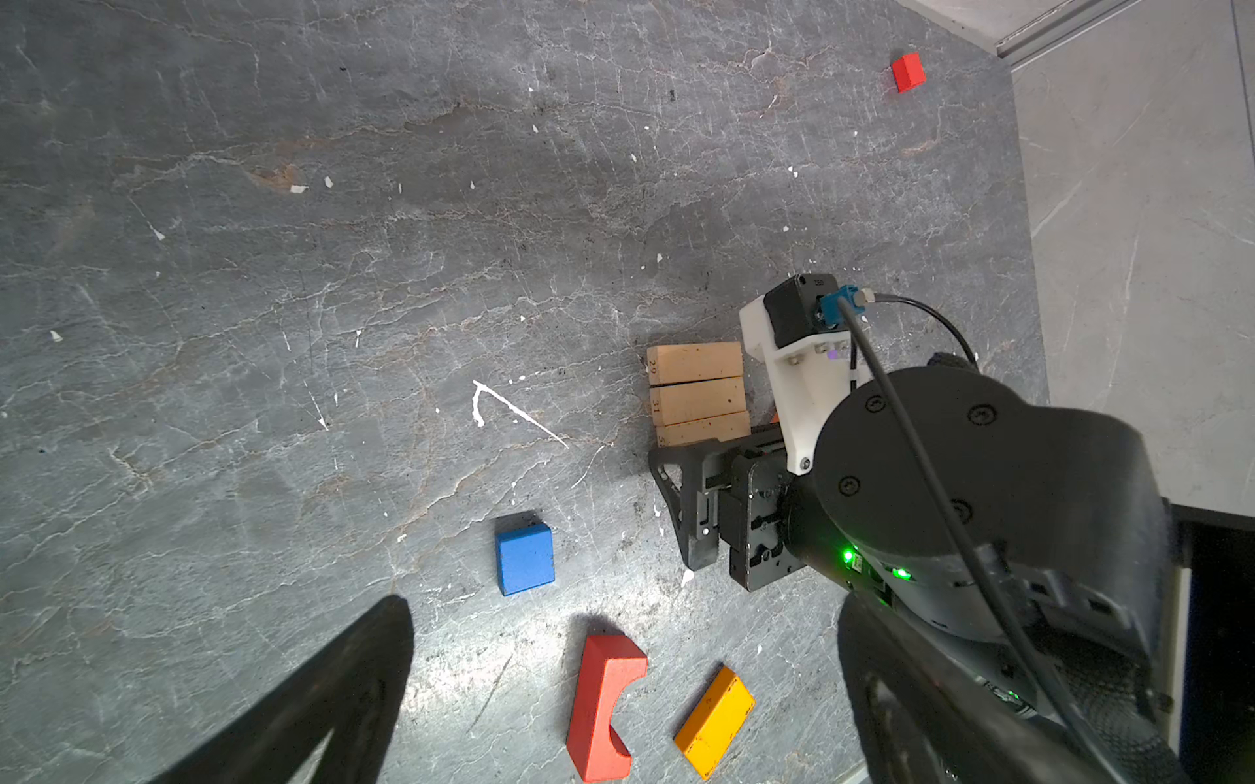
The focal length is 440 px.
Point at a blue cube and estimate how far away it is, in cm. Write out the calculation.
Position in the image: (524, 556)
Endpoints: (498, 561), (553, 557)
Span in the image = √((553 - 498)² + (561 - 557)²) = 55 px
Actual span ≈ 3.1 cm
Depth = focal length · actual span / span in the image = 440 · 3.1 / 55 = 24.8 cm
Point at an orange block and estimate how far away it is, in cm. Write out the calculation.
Position in the image: (714, 722)
Endpoints: (694, 709), (735, 736)
Span in the image = √((735 - 694)² + (736 - 709)²) = 49 px
Actual span ≈ 3.4 cm
Depth = focal length · actual span / span in the image = 440 · 3.4 / 49 = 30.5 cm
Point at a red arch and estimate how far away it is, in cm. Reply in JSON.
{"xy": [601, 705], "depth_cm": 25.1}
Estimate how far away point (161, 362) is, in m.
0.197
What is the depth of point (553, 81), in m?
0.294
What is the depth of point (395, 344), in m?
0.240
